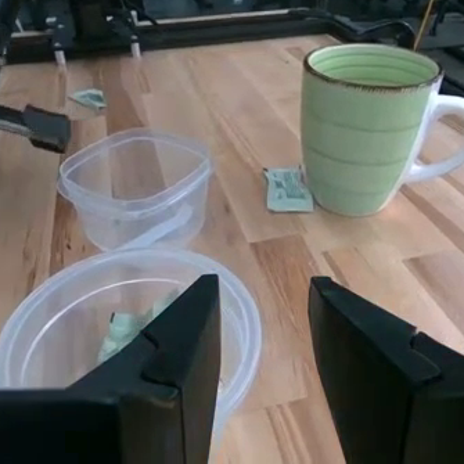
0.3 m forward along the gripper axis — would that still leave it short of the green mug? No
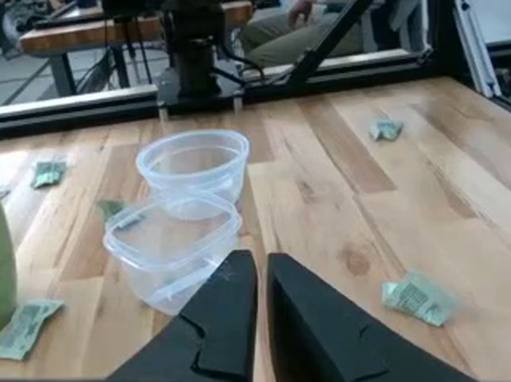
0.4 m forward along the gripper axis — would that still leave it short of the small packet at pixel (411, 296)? No
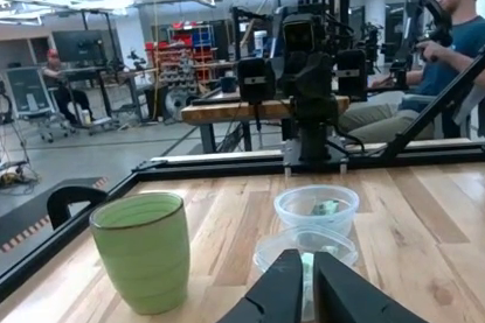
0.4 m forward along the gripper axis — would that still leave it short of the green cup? No
